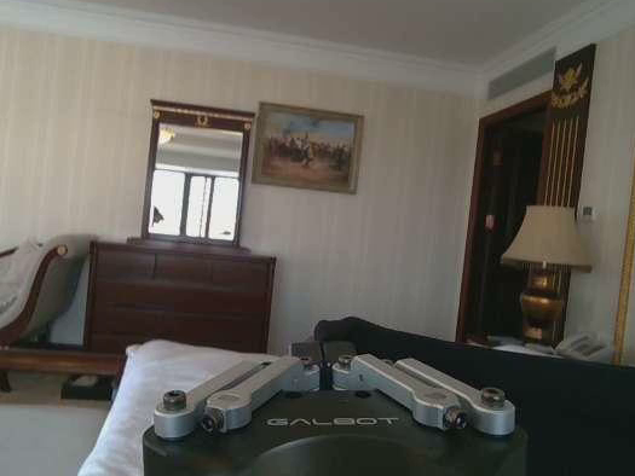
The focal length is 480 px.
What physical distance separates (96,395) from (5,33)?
2510 millimetres

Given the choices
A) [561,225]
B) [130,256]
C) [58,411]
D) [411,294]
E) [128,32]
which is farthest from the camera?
[411,294]

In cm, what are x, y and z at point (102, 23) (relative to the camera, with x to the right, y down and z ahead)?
(-150.6, -150.3, 323.4)

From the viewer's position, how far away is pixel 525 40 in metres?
3.217

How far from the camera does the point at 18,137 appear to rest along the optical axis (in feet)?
10.332

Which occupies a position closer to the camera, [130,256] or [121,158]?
[130,256]

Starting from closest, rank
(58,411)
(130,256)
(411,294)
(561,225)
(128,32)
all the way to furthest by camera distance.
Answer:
(58,411) → (561,225) → (130,256) → (128,32) → (411,294)

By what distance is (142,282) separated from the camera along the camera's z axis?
9.489 feet

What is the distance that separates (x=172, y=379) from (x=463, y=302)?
293.4 cm

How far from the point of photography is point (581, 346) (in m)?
2.239

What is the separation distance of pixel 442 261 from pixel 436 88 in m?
1.356

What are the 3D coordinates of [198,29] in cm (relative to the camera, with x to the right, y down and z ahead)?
(-85.2, -149.7, 336.3)

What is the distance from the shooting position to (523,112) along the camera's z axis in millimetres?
3245

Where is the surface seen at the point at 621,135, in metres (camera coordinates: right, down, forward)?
(1.515, -0.511, 2.450)

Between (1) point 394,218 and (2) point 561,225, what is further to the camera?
(1) point 394,218

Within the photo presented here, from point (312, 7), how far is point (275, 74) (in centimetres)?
61.6

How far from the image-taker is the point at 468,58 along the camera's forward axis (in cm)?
363.8

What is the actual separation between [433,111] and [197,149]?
72.46 inches

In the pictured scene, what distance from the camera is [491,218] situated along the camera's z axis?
3703mm

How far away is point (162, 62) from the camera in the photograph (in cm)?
333.4

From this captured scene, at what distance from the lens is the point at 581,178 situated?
2.683 meters

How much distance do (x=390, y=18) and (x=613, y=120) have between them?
1.445 metres

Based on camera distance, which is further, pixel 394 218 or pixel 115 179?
pixel 394 218
